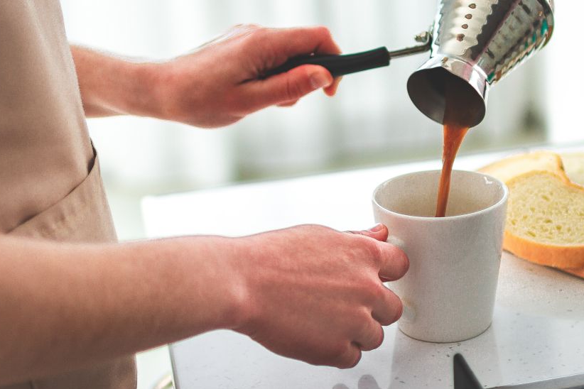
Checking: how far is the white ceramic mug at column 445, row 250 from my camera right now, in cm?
85.9 cm
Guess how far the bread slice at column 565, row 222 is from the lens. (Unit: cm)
100.1 cm
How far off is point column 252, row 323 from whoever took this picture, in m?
0.772 m
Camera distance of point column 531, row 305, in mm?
930 mm
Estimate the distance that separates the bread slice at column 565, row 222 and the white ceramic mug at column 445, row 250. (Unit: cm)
17.5 cm
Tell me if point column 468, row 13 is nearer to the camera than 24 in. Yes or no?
no
